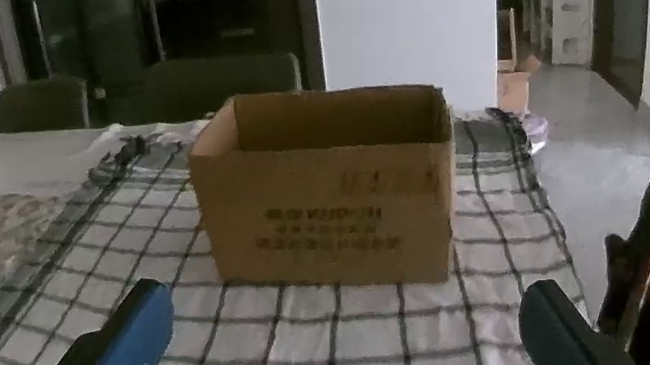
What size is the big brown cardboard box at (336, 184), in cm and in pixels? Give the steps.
Physical size ≈ 22.5 cm
Opposite edges: (194, 187), (453, 183)
Size in the image = √((453 − 194)² + (187 − 183)²) = 259 px
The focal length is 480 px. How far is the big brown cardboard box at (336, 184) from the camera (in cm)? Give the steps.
Distance = focal length × physical size ÷ size in the image = 480 × 22.5 ÷ 259 = 41.7 cm
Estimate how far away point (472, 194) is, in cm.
57.0
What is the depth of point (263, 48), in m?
1.814
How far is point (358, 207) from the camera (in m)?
0.400
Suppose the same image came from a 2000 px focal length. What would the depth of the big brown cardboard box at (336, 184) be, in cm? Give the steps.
Distance = focal length × physical size ÷ size in the image = 2000 × 22.5 ÷ 259 = 173.7 cm
